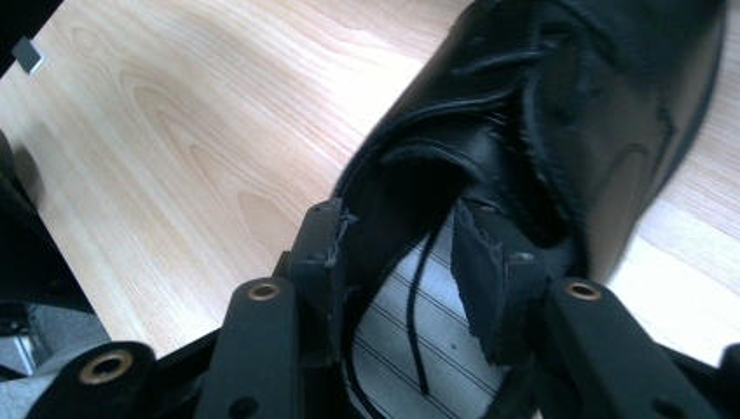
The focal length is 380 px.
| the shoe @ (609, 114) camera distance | 10 cm |
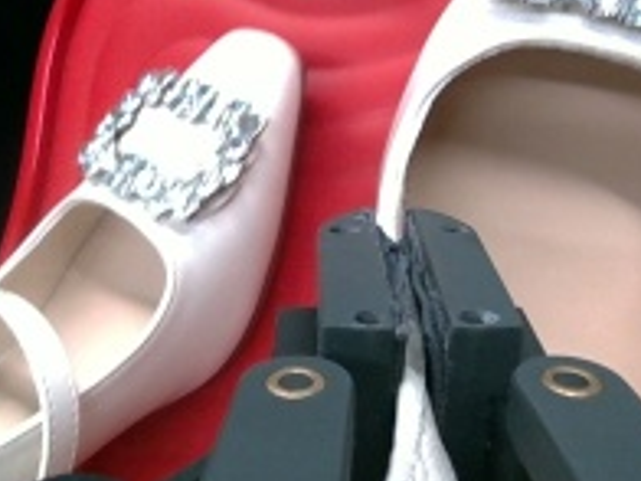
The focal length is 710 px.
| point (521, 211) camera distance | 17 cm |
